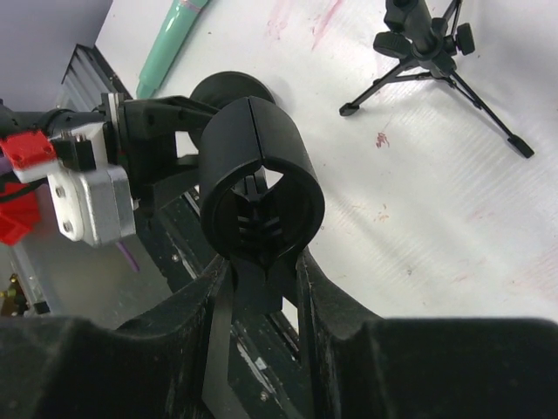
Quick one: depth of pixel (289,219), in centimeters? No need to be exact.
13 cm.

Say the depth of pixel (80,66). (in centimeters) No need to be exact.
67 cm.

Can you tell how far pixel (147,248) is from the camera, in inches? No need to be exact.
23 in.

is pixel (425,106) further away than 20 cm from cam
Yep.

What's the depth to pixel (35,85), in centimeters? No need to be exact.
68 cm.

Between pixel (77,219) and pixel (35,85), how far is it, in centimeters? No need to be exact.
68 cm.

